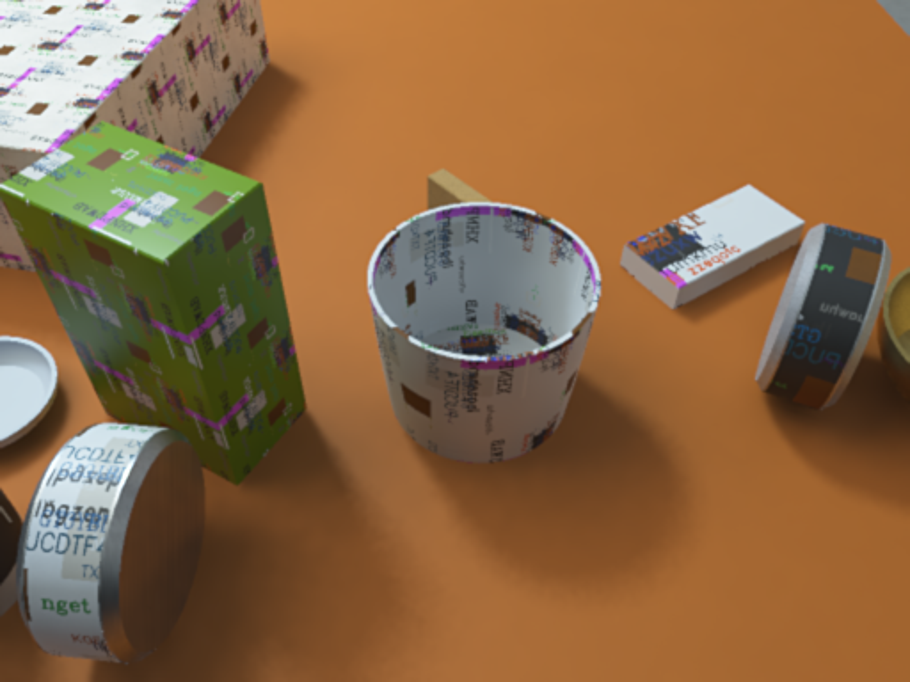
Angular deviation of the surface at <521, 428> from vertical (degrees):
5
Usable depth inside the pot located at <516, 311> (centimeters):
7.5
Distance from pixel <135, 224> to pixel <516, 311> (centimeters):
20.4
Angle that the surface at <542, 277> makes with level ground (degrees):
86
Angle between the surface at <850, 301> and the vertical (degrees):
54
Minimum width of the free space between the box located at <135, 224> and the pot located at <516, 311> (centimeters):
3.5
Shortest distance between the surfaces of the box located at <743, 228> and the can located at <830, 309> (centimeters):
3.7
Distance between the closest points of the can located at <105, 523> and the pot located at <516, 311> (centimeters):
8.8
